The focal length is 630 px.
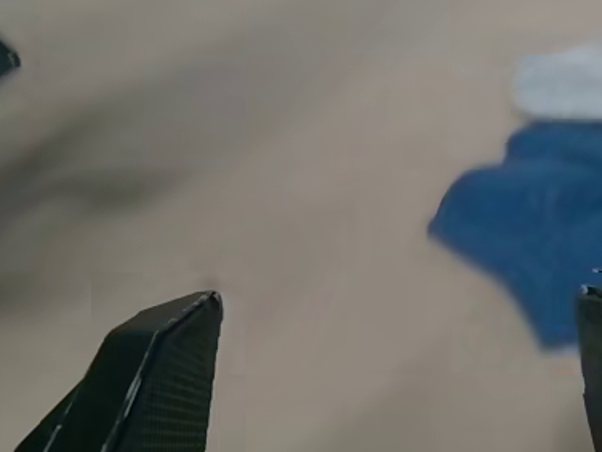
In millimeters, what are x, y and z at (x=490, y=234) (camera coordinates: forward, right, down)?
(227, 70, 3)

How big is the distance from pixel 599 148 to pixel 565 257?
5.8 centimetres

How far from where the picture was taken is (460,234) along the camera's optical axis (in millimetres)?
234

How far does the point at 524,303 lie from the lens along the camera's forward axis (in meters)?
0.204

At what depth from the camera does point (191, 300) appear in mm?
94

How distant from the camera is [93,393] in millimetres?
69

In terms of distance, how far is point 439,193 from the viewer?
25.9cm

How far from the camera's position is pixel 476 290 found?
0.215 m

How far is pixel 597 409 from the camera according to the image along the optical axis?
86mm

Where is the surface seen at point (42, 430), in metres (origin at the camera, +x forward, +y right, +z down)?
(0.066, -0.027, 0.021)

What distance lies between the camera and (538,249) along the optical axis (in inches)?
8.35

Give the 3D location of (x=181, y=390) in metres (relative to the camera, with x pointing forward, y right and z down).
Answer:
(0.081, -0.015, 0.021)

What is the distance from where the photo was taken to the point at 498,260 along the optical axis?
0.219m
